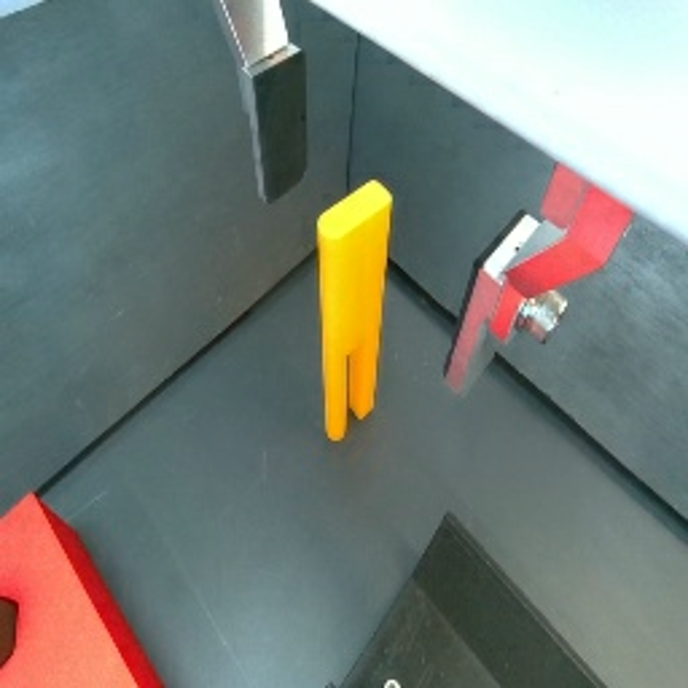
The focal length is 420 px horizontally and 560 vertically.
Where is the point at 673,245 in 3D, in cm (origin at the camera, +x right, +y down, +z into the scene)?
(22.6, -5.1, 28.0)

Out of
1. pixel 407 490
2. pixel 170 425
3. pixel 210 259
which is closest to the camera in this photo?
pixel 407 490

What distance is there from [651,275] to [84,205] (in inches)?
15.62

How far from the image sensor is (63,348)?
293 millimetres

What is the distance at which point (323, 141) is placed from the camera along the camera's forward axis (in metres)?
0.393

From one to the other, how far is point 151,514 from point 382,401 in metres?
0.177

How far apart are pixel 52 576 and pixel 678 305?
0.400 m

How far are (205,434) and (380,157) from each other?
0.797ft

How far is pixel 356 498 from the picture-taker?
29.4cm

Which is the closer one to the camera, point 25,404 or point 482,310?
point 482,310

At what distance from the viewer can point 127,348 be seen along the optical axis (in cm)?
31.4

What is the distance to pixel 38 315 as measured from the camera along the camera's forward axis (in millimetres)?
285

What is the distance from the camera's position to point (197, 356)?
13.76 inches

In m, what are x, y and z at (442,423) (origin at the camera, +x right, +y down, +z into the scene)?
(0.081, 0.044, 0.320)

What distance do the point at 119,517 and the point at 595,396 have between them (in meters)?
0.342

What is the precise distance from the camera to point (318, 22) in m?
0.383

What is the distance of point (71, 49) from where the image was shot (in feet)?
0.947

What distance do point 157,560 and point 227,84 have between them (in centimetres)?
27.7

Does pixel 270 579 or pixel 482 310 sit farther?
pixel 270 579

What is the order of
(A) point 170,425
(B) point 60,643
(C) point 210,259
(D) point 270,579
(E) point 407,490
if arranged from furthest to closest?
(C) point 210,259 > (A) point 170,425 > (E) point 407,490 > (D) point 270,579 > (B) point 60,643

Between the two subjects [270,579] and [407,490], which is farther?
[407,490]

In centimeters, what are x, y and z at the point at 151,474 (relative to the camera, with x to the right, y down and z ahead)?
(-13.3, 6.9, 30.2)

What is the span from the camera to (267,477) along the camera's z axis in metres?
0.301
